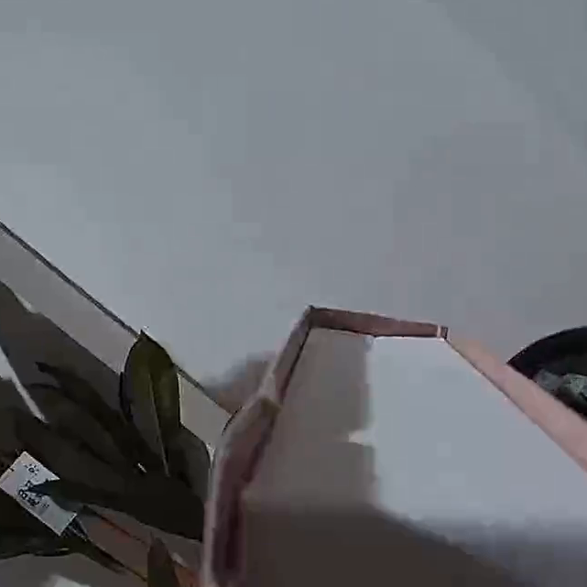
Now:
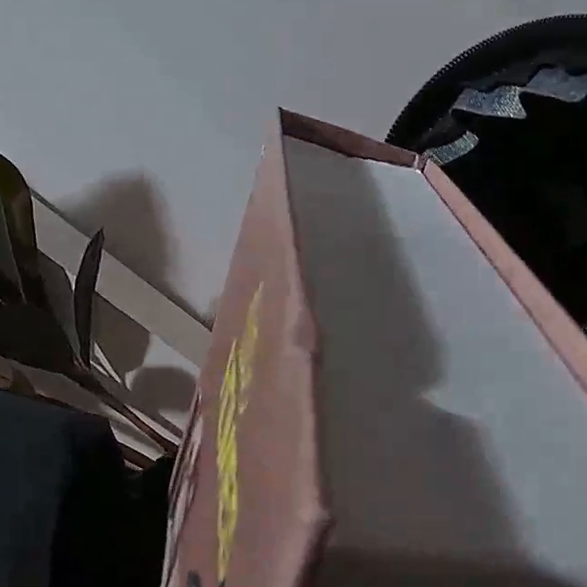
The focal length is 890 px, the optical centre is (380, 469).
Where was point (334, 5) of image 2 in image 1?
[461, 201]
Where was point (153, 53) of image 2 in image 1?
[294, 246]
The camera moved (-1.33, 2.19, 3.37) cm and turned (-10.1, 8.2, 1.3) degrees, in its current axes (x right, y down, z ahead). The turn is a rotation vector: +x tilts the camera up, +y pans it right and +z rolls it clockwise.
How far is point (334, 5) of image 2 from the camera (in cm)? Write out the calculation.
Same point in image 1: (461, 201)
Lens distortion: too large to triangulate
Depth ≈ 140.1 cm
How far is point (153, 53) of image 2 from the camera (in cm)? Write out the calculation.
Same point in image 1: (294, 246)
Lens distortion: too large to triangulate
Depth ≈ 140.5 cm
